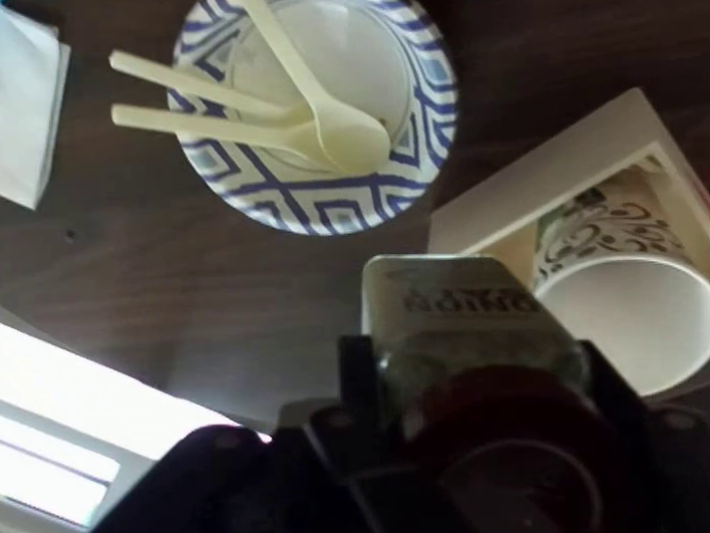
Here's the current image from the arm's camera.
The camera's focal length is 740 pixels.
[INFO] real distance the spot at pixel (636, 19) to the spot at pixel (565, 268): 13.7 centimeters
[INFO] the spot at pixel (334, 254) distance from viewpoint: 47.6 centimeters
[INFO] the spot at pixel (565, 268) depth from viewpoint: 32.2 centimeters
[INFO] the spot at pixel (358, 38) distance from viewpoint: 38.1 centimeters
